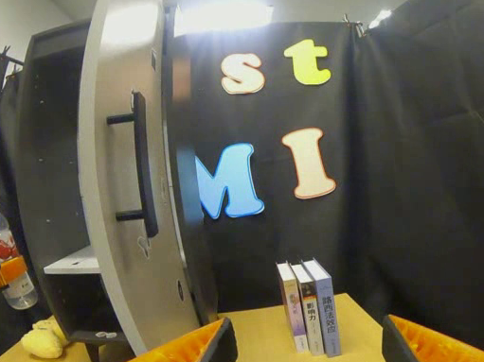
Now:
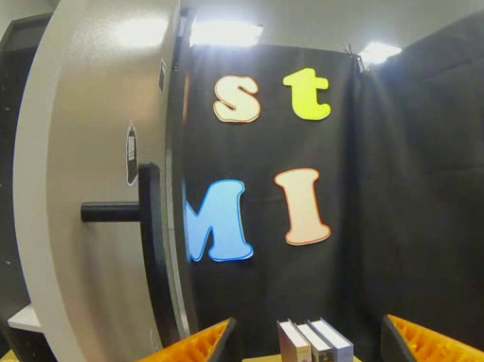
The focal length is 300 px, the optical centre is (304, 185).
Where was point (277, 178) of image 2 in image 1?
[284, 139]
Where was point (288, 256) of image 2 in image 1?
[297, 209]
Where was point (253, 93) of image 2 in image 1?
[257, 66]
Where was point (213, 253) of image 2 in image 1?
[229, 210]
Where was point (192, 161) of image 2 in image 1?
[205, 130]
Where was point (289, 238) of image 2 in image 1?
[297, 193]
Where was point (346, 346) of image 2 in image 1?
[325, 278]
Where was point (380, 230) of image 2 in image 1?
[383, 182]
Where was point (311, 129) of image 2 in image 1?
[313, 93]
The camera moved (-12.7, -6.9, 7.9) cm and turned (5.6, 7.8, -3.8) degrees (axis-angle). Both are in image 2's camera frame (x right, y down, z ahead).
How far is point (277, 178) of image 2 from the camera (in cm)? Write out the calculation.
In image 1: (284, 139)
Lens distortion: too large to triangulate
Depth ~ 103.9 cm
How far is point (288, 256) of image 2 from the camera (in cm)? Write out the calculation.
In image 1: (297, 209)
Lens distortion: too large to triangulate
Depth ~ 98.4 cm
